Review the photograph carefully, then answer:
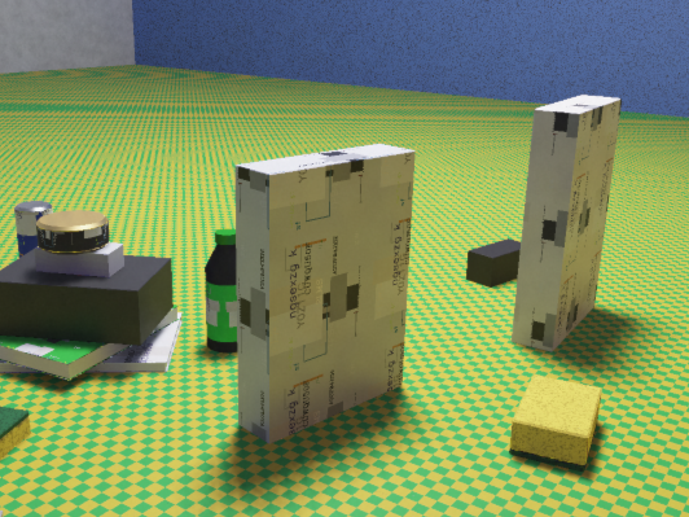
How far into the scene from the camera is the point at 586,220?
42.40 inches

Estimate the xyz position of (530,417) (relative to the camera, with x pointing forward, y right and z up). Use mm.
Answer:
(806, 186, -160)

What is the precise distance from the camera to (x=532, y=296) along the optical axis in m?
1.048

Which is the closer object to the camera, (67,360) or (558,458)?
(558,458)

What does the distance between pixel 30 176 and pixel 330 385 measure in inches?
53.76

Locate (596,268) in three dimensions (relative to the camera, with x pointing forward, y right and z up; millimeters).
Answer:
(1181, 370, -15)

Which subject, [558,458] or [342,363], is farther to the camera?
[342,363]

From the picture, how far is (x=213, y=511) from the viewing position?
0.710m

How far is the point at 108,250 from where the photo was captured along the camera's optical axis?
38.37 inches

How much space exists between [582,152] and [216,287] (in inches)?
19.04

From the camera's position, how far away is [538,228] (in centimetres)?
102.1

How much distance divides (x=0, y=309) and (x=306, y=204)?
0.437 metres

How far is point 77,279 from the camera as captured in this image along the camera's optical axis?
964mm

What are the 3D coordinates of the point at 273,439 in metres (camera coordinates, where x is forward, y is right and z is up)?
(0.820, -0.072, -0.186)

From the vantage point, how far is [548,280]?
1032 mm

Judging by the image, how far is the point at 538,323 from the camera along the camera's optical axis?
1.054 metres

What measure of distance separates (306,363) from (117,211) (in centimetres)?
96.4

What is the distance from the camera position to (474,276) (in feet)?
4.275

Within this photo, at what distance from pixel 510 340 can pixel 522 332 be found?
0.026 meters

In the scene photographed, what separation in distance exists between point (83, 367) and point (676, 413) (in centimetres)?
67.9
